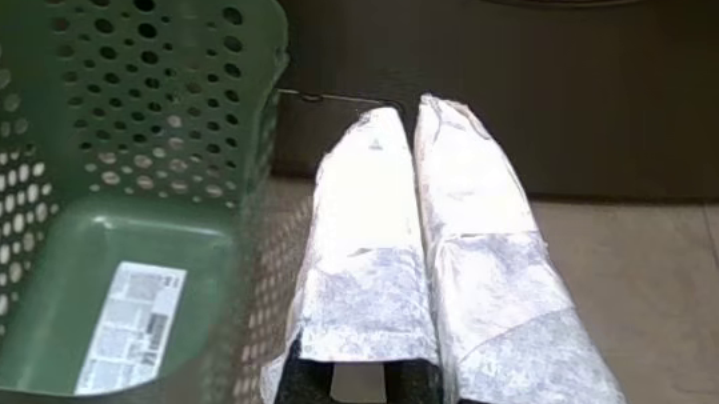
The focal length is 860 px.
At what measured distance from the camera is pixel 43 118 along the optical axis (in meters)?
0.822

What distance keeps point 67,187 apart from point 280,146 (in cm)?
22.5

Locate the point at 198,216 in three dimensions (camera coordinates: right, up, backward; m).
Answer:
(-0.171, -0.013, -0.918)

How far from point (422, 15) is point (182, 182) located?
0.309 m

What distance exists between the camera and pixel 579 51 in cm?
79.1

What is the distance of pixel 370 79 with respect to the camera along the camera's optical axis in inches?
32.89

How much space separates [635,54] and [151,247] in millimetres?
514

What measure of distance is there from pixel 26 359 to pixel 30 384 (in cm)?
2.4

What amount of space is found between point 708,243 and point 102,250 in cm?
65.2

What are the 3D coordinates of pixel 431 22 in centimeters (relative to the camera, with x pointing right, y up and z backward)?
(6.3, 16.2, -77.1)

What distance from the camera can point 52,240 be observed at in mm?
881

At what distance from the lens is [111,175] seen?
898 mm

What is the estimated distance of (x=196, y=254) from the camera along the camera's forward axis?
2.974 feet

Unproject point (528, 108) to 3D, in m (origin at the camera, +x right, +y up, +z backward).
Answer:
(0.166, 0.094, -0.856)

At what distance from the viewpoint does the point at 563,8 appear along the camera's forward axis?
750 mm

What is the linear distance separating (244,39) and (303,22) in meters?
0.068

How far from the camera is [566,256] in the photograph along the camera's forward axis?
948mm

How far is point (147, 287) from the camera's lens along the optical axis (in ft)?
2.885
